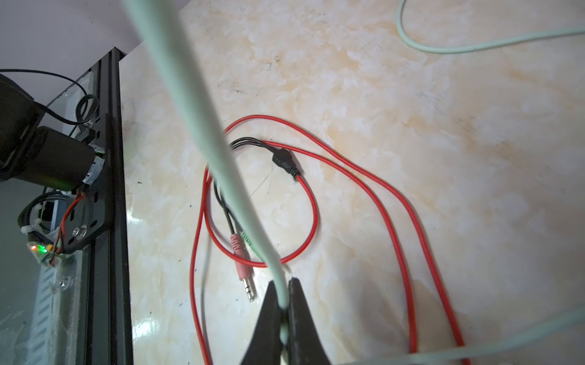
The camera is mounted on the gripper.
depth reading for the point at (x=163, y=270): 194 millimetres
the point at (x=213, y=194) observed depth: 204 millimetres
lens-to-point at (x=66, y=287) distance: 223 millimetres
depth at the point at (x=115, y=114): 336 millimetres
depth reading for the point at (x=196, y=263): 184 millimetres
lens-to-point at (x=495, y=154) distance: 134 millimetres
